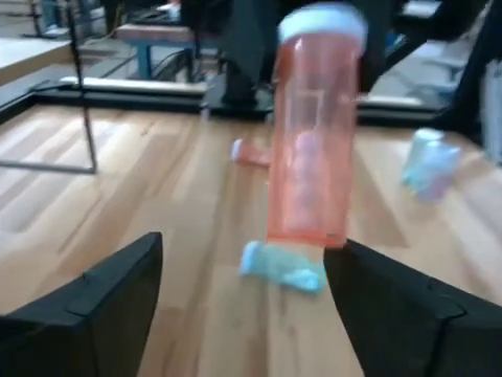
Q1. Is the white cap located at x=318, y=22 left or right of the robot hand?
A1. Right

